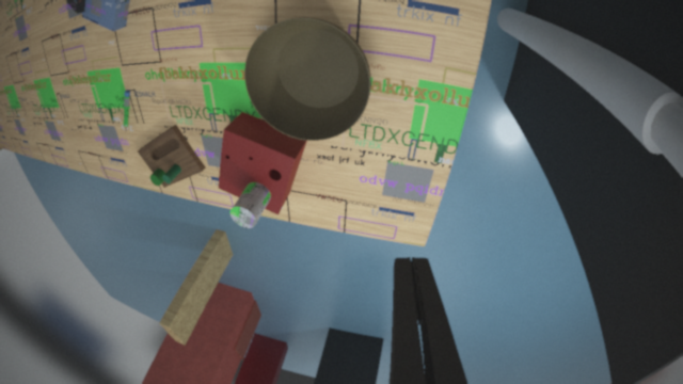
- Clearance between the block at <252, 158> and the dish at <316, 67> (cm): 2.7 cm
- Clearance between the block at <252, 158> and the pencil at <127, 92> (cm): 21.3 cm
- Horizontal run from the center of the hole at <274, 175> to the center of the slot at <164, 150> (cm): 22.5 cm
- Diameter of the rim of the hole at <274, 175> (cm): 1.8 cm
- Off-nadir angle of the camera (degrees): 41°
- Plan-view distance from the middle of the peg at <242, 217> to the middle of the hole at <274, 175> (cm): 4.5 cm
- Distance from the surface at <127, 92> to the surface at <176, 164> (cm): 15.1 cm
